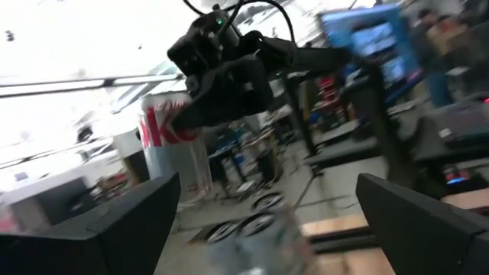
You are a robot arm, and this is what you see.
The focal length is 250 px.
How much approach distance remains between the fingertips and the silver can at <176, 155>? Around 13.8 centimeters
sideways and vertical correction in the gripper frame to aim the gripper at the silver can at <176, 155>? Left: 8.4 centimeters, down: 4.7 centimeters
